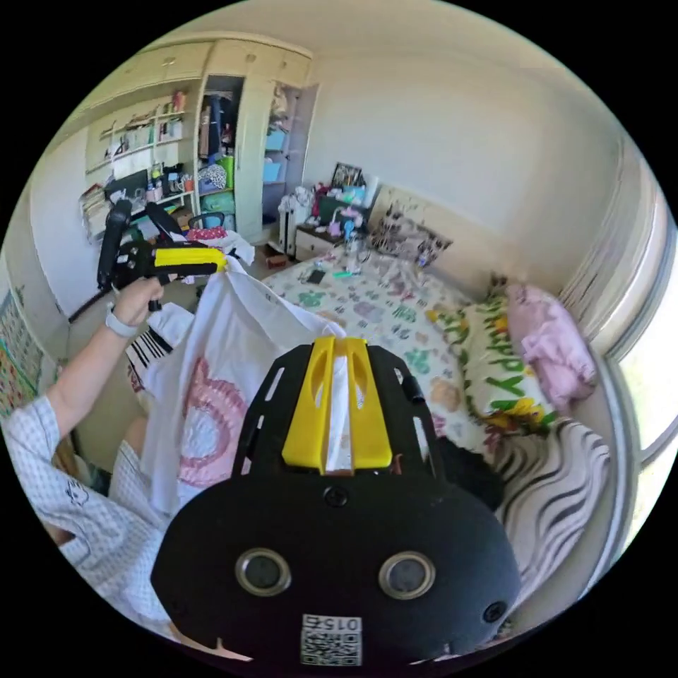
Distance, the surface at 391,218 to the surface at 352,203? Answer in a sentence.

I'd say 0.4 m.

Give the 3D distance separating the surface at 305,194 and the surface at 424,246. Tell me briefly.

Close to 1.3 m.

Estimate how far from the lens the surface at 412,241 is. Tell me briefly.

Close to 1.5 m.

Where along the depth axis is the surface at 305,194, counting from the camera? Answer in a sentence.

I'd estimate 1.7 m.

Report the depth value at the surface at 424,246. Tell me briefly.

Looks like 1.4 m.

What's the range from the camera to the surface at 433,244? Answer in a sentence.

The depth is 1.4 m.

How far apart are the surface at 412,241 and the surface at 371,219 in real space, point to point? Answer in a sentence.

My estimate is 0.6 m.

